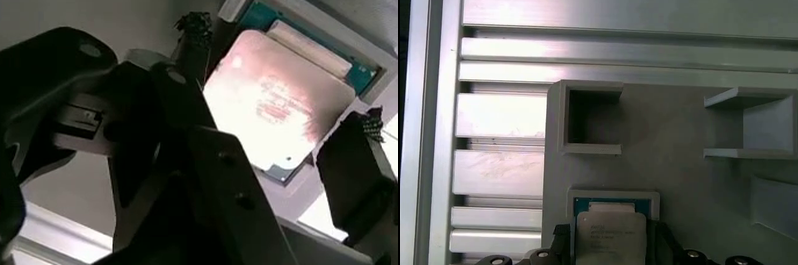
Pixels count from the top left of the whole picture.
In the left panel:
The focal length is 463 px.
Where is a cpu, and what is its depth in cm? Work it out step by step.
Pixel: (272, 99)
Opposite edges: (218, 64), (320, 138)
Size in the image = √((320 − 218)² + (138 − 64)²) = 126 px
True size ≈ 4.2 cm
Distance from the camera = focal length × true size / size in the image = 463 × 4.2 / 126 = 15.4 cm
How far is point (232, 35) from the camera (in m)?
0.139
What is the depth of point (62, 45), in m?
0.100
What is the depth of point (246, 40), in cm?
13.7
